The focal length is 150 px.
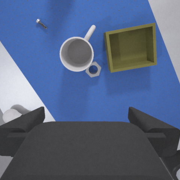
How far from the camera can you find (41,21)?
38.5cm

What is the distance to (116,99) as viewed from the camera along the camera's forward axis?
452mm

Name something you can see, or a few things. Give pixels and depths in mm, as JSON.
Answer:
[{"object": "tray", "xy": [131, 47], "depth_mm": 404}, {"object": "bulb", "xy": [11, 115], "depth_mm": 424}, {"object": "nut", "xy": [95, 73], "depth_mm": 409}, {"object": "mug", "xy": [77, 52], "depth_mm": 405}, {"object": "bolt", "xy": [40, 23], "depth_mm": 379}]

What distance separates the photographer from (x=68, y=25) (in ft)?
1.275

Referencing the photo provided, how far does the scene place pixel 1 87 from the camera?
44.0 cm

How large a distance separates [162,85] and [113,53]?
0.174 m

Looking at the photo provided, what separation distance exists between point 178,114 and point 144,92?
0.437ft

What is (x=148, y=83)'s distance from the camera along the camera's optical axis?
43.8 cm

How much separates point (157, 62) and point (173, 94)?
11.5 cm

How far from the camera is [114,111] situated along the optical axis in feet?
1.523

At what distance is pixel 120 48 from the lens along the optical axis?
40.4 cm

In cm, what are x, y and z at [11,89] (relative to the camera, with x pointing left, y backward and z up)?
(23.5, -44.1, 0.3)

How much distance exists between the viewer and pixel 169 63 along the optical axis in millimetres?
420

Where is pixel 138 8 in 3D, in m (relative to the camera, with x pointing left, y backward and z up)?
(-0.122, -0.378, 0.206)

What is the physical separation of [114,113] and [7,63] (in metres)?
0.347
